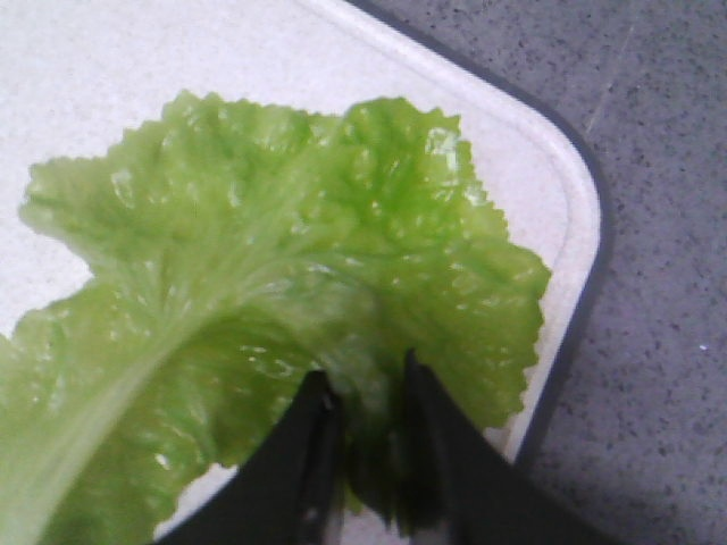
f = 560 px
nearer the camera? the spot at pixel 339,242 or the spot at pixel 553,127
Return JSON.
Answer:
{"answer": "spot at pixel 339,242"}
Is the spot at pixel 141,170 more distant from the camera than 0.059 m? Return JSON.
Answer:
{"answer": true}
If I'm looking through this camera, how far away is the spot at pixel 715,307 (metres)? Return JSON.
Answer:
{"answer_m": 0.183}
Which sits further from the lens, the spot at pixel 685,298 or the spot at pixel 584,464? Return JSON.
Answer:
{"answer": "spot at pixel 685,298"}
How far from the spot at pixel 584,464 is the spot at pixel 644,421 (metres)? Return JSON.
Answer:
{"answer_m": 0.024}
